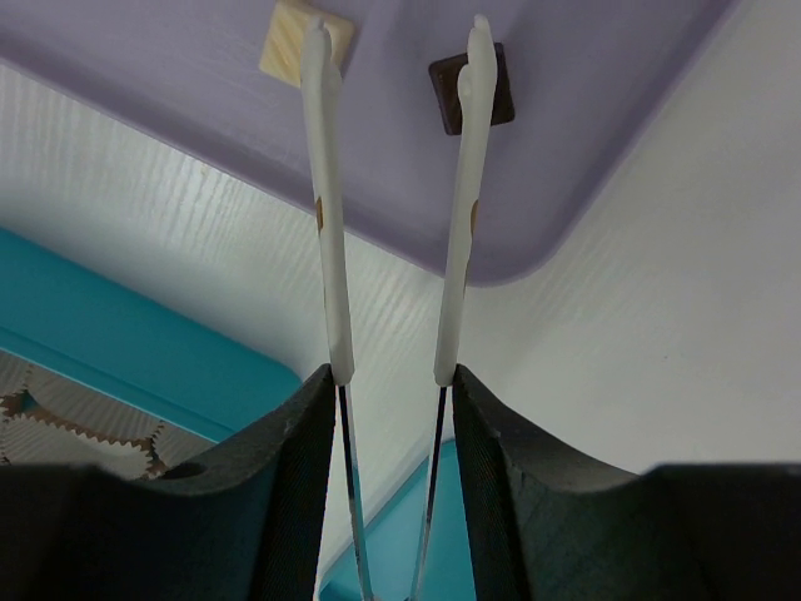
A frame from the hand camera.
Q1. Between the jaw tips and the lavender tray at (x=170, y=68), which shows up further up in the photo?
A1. The lavender tray at (x=170, y=68).

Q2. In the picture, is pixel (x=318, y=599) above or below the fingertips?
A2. Below.

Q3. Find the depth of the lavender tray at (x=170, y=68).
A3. Around 7.2 inches.

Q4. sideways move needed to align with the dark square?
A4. Right: 0.7 inches.

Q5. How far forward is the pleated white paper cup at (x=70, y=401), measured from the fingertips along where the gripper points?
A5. Around 1.3 inches.

